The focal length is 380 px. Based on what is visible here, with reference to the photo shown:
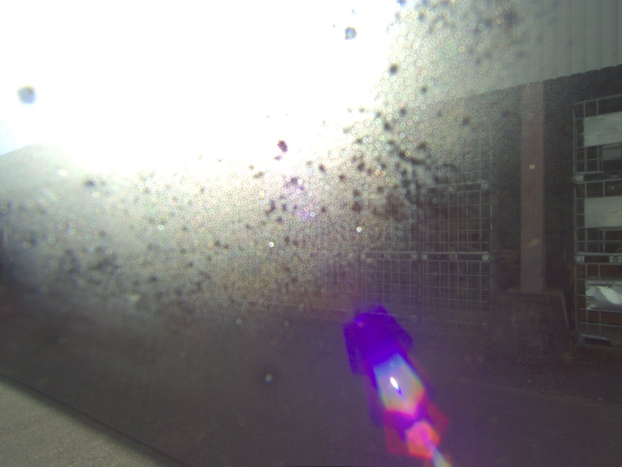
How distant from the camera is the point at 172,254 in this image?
14815 mm

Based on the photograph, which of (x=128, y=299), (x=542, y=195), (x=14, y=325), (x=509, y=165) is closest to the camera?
(x=542, y=195)

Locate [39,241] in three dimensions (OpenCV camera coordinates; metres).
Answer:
(-16.75, 0.46, 24.29)

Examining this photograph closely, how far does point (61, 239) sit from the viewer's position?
25307 mm

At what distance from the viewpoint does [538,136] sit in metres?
5.77

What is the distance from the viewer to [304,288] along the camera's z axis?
991 centimetres

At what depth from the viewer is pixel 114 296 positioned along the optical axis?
11386mm

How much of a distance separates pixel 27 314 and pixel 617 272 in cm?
1169

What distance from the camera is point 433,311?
7.97 m

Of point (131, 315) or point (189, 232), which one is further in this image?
point (189, 232)

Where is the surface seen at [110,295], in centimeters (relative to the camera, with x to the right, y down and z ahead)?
(-593, 178, 1154)

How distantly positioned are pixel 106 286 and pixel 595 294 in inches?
562

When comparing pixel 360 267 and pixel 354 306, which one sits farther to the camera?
pixel 360 267

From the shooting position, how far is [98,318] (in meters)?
8.00

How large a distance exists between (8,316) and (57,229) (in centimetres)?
1951

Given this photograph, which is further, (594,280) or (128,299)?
(128,299)

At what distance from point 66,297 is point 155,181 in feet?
36.6

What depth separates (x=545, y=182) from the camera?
578 cm

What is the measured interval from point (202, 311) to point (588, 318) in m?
7.74

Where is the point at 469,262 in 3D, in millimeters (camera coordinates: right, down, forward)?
(3251, 565, 7691)

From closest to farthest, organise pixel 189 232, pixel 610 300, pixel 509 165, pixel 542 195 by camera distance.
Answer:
pixel 610 300 → pixel 542 195 → pixel 509 165 → pixel 189 232

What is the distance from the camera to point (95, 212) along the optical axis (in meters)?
36.3

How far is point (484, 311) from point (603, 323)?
6.42ft
